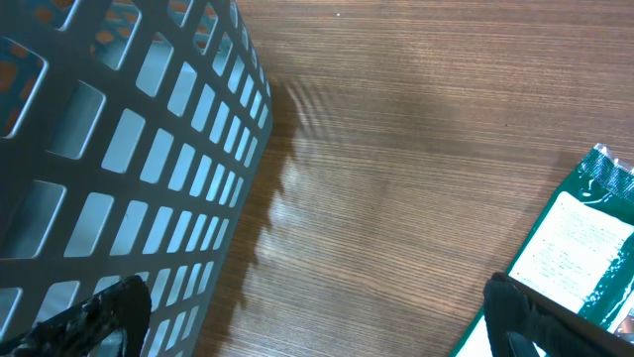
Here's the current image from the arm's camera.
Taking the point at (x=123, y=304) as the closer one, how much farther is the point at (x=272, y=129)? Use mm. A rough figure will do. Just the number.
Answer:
266
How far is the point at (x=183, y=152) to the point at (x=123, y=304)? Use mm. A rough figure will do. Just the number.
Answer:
119
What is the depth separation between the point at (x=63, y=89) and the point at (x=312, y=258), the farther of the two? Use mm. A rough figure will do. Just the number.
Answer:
193
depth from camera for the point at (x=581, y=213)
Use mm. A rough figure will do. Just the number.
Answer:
259
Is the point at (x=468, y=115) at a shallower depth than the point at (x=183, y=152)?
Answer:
No.
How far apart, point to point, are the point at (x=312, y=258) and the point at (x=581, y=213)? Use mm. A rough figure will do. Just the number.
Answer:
228
